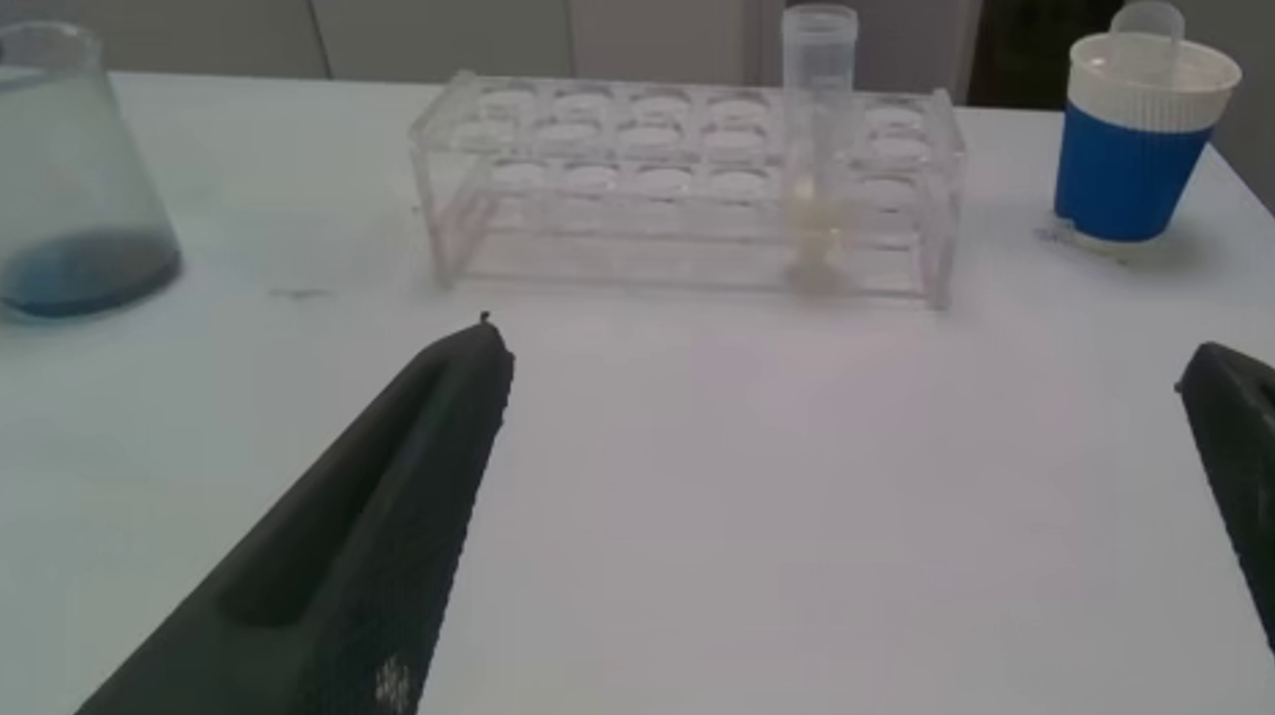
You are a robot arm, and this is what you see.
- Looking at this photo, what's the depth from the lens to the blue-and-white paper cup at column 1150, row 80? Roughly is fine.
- 40 cm
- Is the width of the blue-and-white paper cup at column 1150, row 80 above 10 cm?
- no
